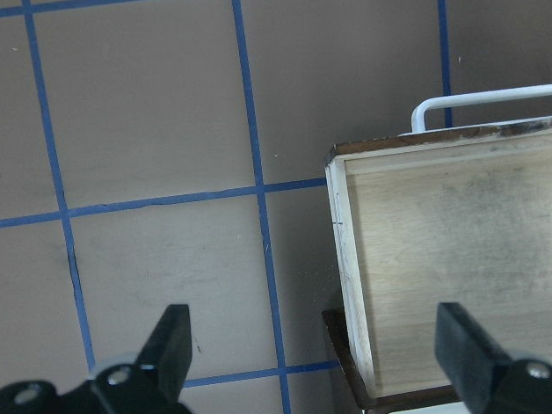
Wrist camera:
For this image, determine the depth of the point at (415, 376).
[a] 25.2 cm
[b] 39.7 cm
[b] 39.7 cm
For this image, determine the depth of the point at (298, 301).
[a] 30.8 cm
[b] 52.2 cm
[b] 52.2 cm
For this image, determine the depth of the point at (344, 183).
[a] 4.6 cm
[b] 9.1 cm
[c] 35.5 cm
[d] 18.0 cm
[c] 35.5 cm
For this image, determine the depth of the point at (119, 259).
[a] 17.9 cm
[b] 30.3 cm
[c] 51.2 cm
[c] 51.2 cm
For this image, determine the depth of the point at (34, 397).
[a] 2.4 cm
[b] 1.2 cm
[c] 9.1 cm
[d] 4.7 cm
[c] 9.1 cm
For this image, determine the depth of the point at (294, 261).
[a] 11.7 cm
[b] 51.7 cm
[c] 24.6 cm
[b] 51.7 cm
